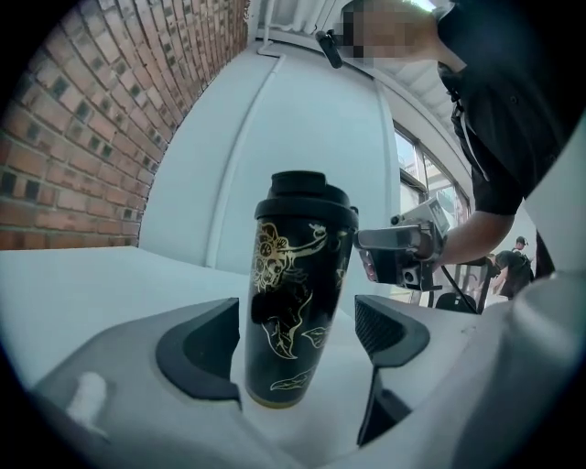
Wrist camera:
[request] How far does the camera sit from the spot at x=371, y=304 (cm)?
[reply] 6.6 centimetres
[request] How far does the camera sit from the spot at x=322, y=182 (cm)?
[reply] 8.2 centimetres
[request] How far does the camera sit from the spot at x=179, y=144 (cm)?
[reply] 50.5 centimetres
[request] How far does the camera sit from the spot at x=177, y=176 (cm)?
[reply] 50.3 centimetres
